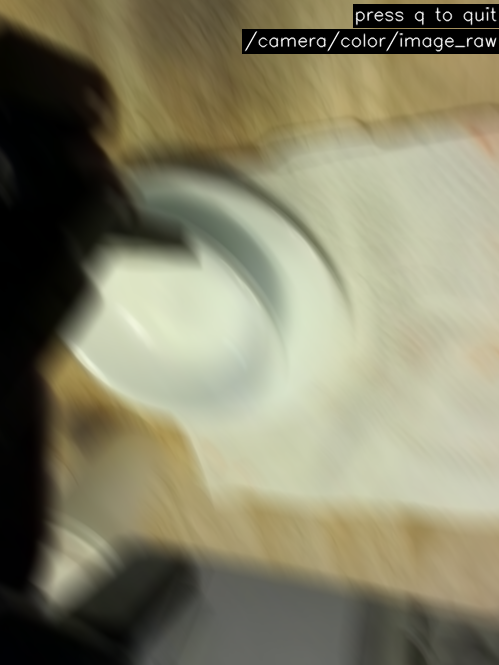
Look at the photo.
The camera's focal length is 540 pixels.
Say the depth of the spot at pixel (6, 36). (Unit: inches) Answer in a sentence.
The depth is 3.2 in.
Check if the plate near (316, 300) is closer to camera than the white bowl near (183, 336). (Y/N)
Y
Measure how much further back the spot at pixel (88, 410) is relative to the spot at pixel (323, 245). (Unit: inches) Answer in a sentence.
The spot at pixel (88, 410) sits 7.1 in further back.
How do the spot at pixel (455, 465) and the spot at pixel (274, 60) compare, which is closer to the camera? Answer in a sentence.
The spot at pixel (274, 60) is nearer the lens.
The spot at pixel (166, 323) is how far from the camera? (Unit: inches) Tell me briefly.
Depth: 13.4 in.
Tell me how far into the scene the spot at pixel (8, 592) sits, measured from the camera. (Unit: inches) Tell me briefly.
About 3.1 in.
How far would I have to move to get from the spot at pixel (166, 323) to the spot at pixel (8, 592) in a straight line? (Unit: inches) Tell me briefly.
Somewhere around 10.4 in.
